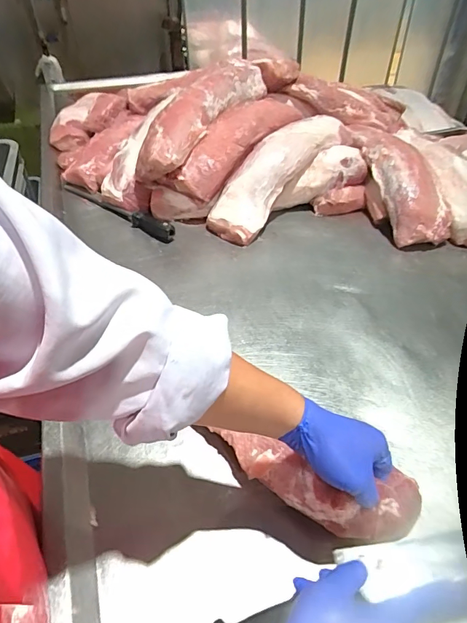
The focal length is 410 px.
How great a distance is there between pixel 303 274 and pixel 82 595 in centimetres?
63.9

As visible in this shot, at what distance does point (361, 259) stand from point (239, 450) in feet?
1.811

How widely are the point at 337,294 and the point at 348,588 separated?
0.535 m

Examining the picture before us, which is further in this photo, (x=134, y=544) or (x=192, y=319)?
(x=134, y=544)

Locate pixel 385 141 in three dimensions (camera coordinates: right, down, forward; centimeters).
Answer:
(37.8, -42.4, 100.8)

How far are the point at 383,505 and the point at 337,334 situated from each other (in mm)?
344

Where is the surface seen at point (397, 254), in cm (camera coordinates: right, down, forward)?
(37.0, -13.0, 91.5)

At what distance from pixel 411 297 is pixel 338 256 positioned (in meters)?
0.183

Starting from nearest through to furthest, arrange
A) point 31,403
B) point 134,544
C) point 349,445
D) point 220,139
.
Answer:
point 31,403 → point 349,445 → point 134,544 → point 220,139

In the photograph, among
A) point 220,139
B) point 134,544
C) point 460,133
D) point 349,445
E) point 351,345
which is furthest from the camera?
point 460,133

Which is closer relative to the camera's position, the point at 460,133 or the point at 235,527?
the point at 235,527

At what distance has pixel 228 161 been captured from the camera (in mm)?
951

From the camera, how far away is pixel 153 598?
43.4 cm

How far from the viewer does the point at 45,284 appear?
10.25 inches

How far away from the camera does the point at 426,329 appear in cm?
73.1

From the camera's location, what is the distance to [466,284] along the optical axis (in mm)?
857

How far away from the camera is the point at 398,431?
570 millimetres

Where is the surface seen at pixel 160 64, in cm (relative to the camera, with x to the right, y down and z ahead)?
(-44.5, -149.8, 245.7)

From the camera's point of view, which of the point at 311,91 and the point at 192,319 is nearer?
the point at 192,319

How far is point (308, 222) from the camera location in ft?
3.327

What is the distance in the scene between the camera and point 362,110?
1.176 m

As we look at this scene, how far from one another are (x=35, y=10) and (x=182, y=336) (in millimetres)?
2614

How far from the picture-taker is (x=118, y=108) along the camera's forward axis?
134.2cm
